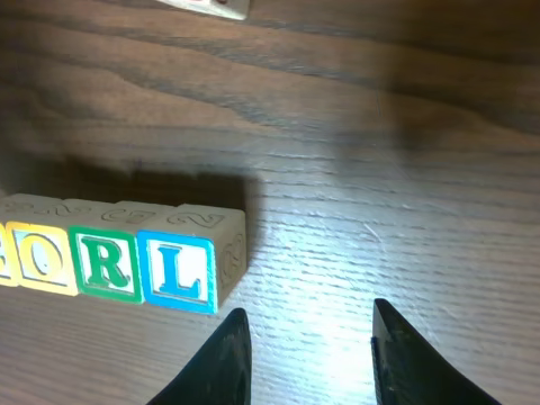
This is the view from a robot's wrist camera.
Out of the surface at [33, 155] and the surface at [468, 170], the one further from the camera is the surface at [33, 155].
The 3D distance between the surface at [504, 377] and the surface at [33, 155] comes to 0.23 m.
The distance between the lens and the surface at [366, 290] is 0.15 m.
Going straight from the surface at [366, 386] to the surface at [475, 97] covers 0.13 m.
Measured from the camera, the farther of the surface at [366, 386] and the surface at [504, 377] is the surface at [366, 386].
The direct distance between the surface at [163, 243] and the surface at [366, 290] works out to 0.08 m.
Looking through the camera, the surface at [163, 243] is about 0.13 m away.
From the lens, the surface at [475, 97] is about 0.11 m away.
